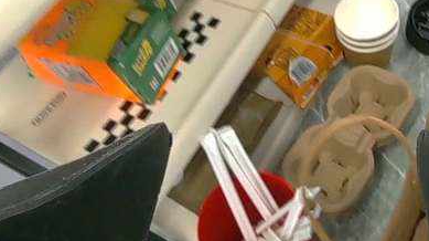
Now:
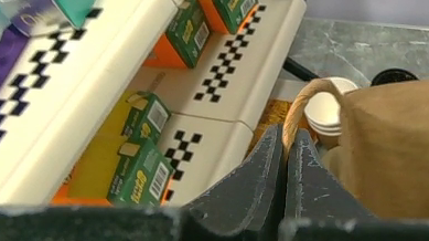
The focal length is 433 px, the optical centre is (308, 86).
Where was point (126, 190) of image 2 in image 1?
[128, 57]
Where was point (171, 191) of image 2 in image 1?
[178, 73]
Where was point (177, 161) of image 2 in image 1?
[189, 43]
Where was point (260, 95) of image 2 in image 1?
out of view
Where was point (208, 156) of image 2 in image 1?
[223, 43]
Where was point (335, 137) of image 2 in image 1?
[362, 54]
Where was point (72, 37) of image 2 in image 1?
out of view
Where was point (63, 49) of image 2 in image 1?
out of view
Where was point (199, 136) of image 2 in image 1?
[216, 21]
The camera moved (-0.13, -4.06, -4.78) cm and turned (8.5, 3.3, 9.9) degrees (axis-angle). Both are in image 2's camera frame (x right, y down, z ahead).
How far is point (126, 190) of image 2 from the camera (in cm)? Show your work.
Same point in image 1: (128, 57)
Lens distortion: small
Without the rotation = (128, 57) rotated by (-8.5, -3.3, -9.9) degrees = (100, 156)
Shift in y = 156 - 190 = -34 px
Pixels from centre = 156 - 86 = 70 px
Depth = (focal length × move down - pixels from centre × move ahead) / shift = (433 × (-4.06) - 70 × (-4.78)) / (-34) = (-1757.98 - (-334.6)) / (-34) = -1423.38 / (-34) = 41.9 cm
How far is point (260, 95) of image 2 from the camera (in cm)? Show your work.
Same point in image 1: out of view, so can't triangulate
Depth by eye ≈ 54.4 cm
